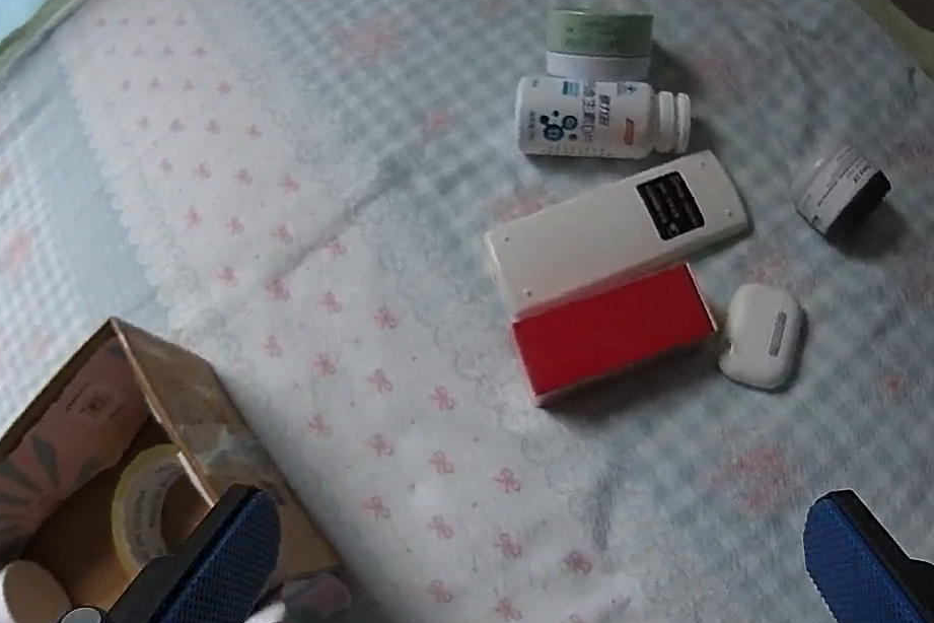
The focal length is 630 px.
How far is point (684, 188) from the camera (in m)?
0.368
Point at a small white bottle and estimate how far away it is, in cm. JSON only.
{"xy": [564, 117], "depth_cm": 35.8}
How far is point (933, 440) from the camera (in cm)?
32.3
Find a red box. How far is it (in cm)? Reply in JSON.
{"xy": [597, 337], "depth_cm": 32.6}
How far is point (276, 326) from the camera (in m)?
0.374
